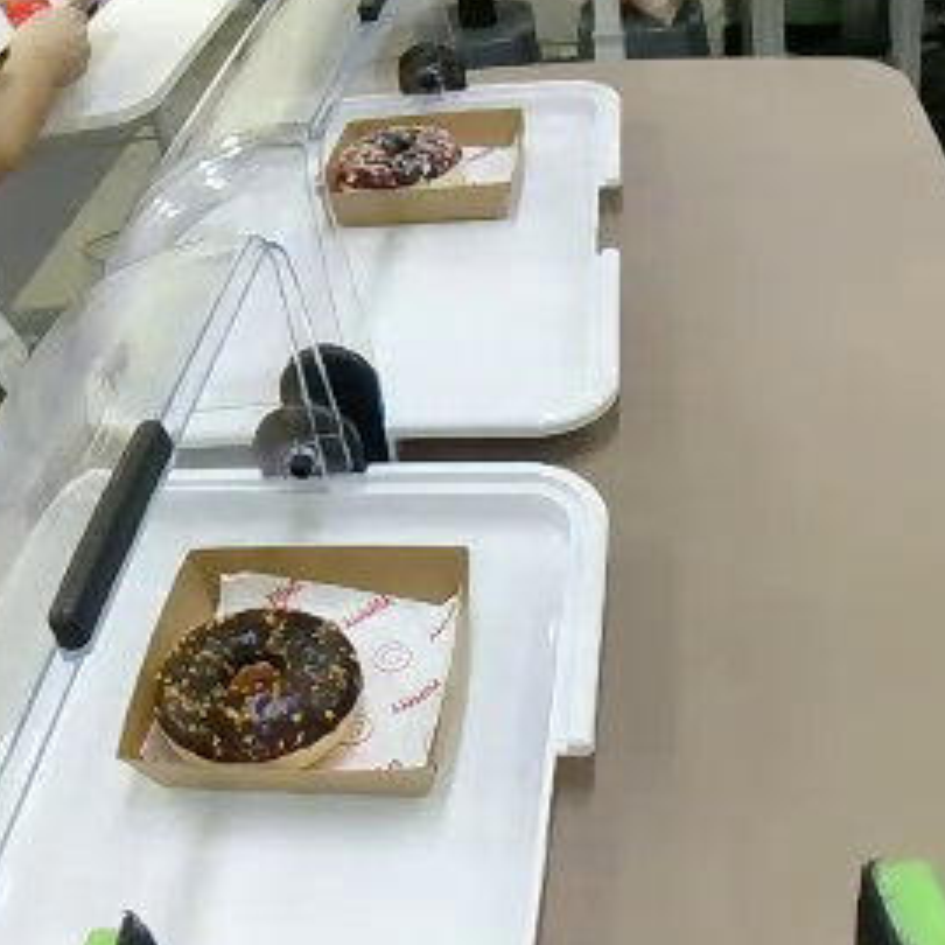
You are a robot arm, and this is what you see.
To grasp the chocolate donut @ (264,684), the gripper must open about 90 millimetres.
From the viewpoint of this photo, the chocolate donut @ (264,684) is 554 millimetres away.
